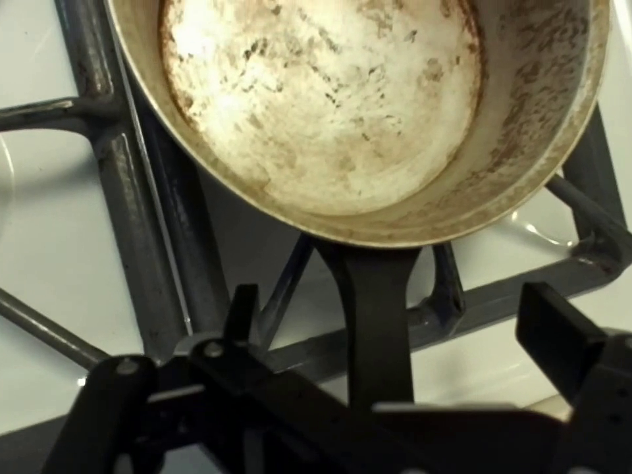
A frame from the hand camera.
- How much distance separates the camera from the saucepan at column 331, row 119? Reply in plain English.
- The saucepan at column 331, row 119 sits about 19.1 centimetres away.
- Tell me the distance from the viewpoint to the burner grate at column 509, row 295. Reply in plain English.
- Roughly 24.9 centimetres from the viewpoint.
- Which is nearer to us in this shot, the surface at column 287, row 202 or the surface at column 455, row 217? Reply in plain English.
- The surface at column 455, row 217 is closer to the camera.
- At what distance from the camera does the surface at column 378, row 159 appear? Reply in plain English.
- Roughly 19.5 centimetres from the viewpoint.
- Let me know the depth of the surface at column 382, row 295. Reply in plain English.
- The depth is 14.7 centimetres.
- Seen from the camera, which is farther off, the surface at column 487, row 222 or the surface at column 455, row 172? Reply in plain English.
- The surface at column 455, row 172 lies farther out.
